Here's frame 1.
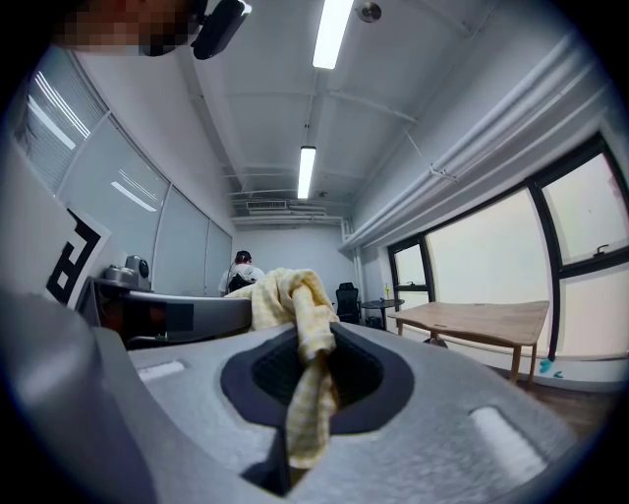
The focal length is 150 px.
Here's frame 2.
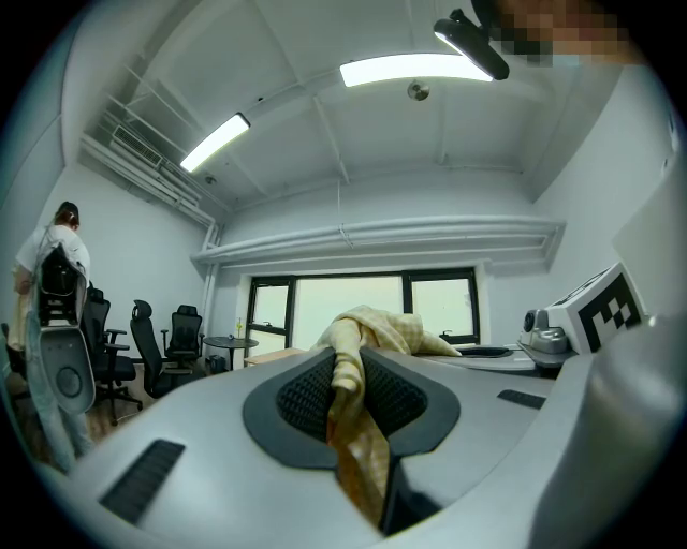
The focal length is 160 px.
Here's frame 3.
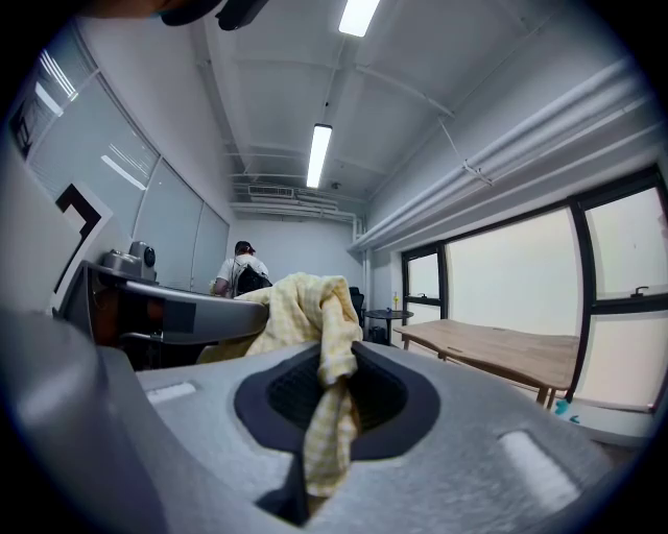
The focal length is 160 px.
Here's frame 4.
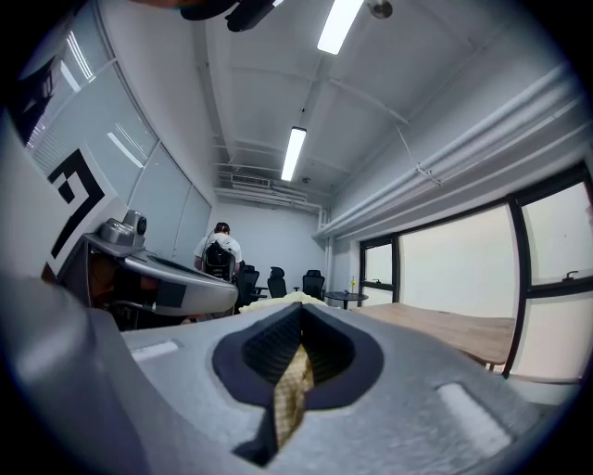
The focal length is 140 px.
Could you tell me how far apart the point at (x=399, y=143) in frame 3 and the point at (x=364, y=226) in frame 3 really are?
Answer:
2.16 m.
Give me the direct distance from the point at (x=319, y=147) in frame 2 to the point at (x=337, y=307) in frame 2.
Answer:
2.46 m.
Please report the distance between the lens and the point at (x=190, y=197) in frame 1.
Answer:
1.87 m.
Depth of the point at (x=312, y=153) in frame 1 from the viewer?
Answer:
1.94 m.
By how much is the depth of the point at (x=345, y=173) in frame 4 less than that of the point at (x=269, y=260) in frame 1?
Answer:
0.59 m.
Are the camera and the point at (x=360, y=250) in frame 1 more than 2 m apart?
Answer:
Yep.
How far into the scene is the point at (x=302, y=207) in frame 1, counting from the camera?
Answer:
3.88 m.
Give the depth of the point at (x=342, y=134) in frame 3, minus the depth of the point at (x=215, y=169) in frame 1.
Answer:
-0.51 m.
